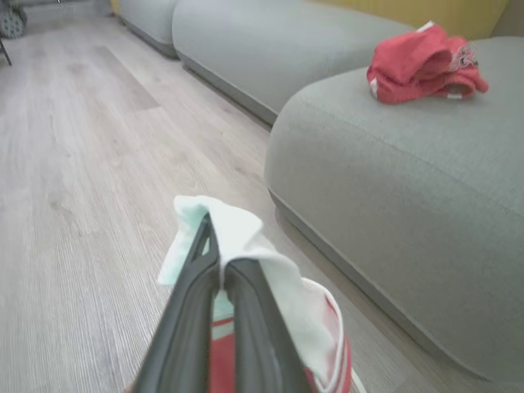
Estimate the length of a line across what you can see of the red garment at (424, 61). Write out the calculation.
Real size: about 16.3 cm
Edge pixels: (370, 66), (475, 58)
Size in pixels = sqrt((475 - 370)^2 + (66 - 58)^2) = 105 px
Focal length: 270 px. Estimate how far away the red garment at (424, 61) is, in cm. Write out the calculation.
Distance = focal length * real size / size in pixels = 270 * 16.3 / 105 = 41.9 cm
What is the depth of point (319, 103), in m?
0.499
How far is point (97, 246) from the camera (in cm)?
66.6
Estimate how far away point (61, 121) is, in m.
1.150
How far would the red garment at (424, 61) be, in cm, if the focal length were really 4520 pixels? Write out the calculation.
Distance = focal length * real size / size in pixels = 4520 * 16.3 / 105 = 701.7 cm
